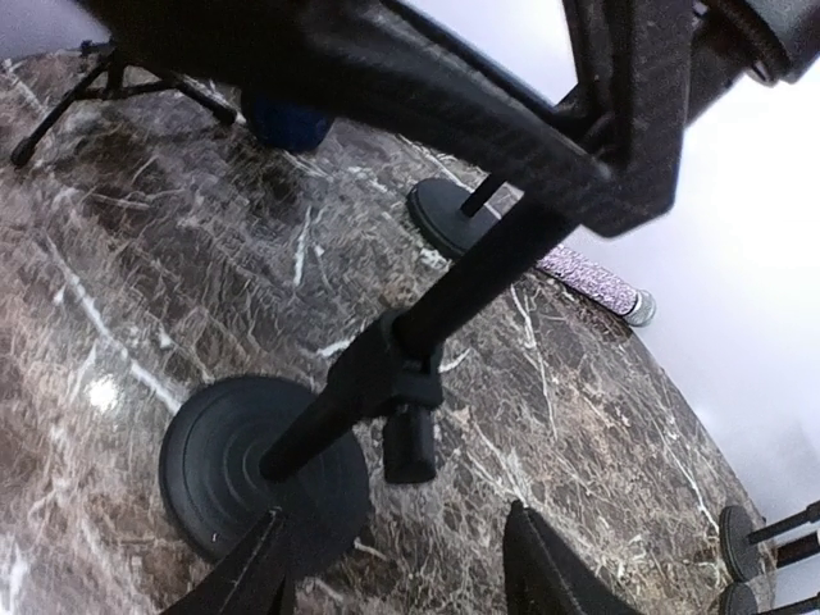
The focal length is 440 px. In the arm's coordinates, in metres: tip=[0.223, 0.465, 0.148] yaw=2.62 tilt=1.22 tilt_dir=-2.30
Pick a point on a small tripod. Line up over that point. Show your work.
Small tripod: pixel (112, 63)
Going straight down, the gripper lands at: (267, 572)
Gap right in the picture ≈ -0.216 m
Gap up in the picture ≈ 0.294 m
Picture right, in the arm's axes = (cos(yaw), sin(yaw)) = (cos(2.62), sin(2.62)) = (-0.867, 0.498)
Picture up, in the arm's axes = (-sin(yaw), cos(yaw)) = (-0.498, -0.867)
Move = gap right · picture right + gap up · picture up = -0.216 · (-0.867, 0.498) + 0.294 · (-0.498, -0.867) = (0.041, -0.362) m
Target = tip + move = (0.223, 0.465) + (0.041, -0.362) = (0.264, 0.103) m
Length of the move = √(0.041² + (-0.362)²) = 0.364 m
Lined up already (within 0.02 m)? 0.364 ≥ 0.02, so no
